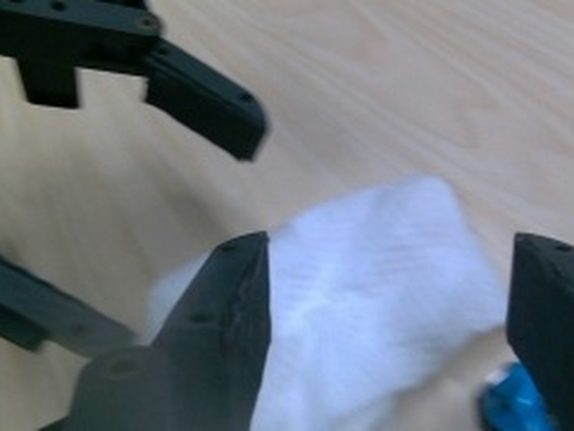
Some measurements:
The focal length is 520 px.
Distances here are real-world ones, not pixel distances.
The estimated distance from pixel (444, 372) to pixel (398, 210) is 2 inches.
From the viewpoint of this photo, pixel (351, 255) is 7 inches away.
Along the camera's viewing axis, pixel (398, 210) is 7 inches out.
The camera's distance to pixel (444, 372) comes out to 6 inches.
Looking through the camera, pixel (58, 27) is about 6 inches away.
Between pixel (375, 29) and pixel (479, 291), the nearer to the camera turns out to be pixel (479, 291).
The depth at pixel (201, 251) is 8 inches.
